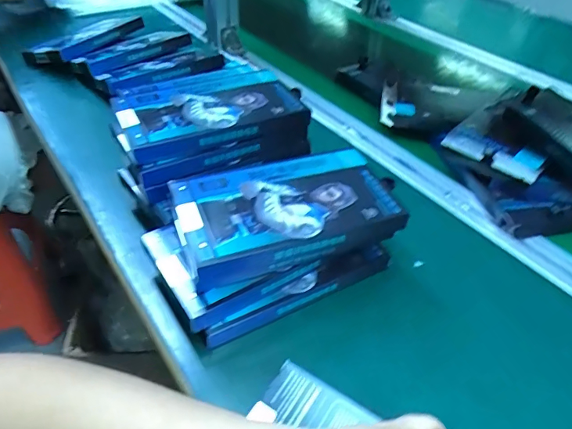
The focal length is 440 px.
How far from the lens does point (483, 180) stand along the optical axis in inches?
17.40

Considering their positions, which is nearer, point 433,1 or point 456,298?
point 456,298

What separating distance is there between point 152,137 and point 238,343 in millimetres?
179

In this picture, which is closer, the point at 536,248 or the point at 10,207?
the point at 536,248

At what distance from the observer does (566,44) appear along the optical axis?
1.282 meters

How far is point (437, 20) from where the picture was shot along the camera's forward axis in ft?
3.441

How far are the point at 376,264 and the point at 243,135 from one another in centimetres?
15.8

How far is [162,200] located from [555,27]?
1.322 m

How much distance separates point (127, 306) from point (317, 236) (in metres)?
0.660

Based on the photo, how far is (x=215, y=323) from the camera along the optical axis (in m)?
0.309

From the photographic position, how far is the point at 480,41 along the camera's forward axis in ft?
3.884

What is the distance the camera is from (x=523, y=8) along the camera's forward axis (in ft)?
3.839

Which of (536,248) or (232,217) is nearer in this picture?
(232,217)

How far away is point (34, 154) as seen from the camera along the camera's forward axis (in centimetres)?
75.4

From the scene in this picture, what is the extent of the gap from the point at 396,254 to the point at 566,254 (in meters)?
0.164

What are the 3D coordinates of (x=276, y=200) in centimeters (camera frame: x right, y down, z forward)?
(-0.7, -1.1, 33.0)

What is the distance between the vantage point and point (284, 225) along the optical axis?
1.023 feet

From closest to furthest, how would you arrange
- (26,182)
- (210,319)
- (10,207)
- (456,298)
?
(210,319) < (456,298) < (26,182) < (10,207)

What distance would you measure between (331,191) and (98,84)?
1.370ft

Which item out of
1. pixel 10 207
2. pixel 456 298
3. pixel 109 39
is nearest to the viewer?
pixel 456 298

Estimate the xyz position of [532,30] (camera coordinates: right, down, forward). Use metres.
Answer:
(0.684, -0.509, 1.229)

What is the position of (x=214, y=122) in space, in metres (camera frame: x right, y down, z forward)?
(-0.061, -0.079, 0.380)

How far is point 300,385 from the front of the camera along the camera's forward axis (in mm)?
269
